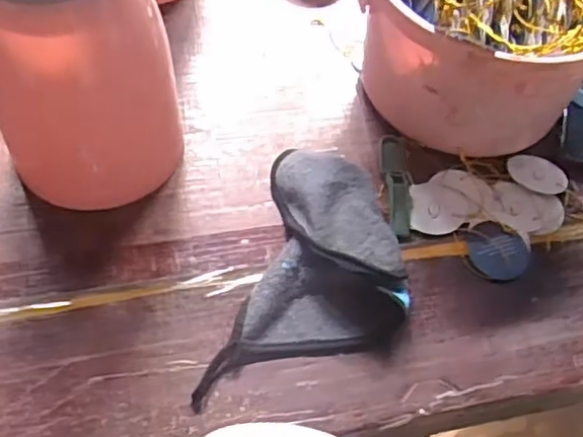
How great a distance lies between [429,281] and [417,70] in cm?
16.8

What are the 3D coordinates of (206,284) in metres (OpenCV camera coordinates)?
(-0.064, 0.049, 0.479)

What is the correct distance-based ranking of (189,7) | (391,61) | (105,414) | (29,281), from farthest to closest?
(189,7) > (391,61) > (29,281) > (105,414)

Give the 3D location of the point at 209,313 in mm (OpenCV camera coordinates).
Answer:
(-59, 69, 465)

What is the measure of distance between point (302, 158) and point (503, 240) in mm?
179

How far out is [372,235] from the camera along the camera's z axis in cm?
47.4

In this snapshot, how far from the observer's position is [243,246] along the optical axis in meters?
0.50

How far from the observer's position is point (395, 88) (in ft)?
1.77

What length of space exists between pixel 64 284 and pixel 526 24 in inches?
15.95

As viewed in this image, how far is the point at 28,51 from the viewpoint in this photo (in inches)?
16.03

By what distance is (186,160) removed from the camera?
1.789 feet

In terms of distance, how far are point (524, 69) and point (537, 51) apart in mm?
29

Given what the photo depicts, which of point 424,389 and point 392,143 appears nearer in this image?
point 424,389

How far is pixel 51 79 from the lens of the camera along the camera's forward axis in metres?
0.42

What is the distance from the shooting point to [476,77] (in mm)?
464

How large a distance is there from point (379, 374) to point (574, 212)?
231 mm

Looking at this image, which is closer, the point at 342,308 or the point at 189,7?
the point at 342,308

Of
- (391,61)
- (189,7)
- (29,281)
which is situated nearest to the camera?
(29,281)

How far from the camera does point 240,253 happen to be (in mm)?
496

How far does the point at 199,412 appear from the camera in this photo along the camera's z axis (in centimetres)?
42.5

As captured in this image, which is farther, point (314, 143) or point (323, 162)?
point (314, 143)

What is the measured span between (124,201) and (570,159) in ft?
1.29

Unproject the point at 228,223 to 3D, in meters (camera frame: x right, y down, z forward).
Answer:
(-0.050, 0.004, 0.514)
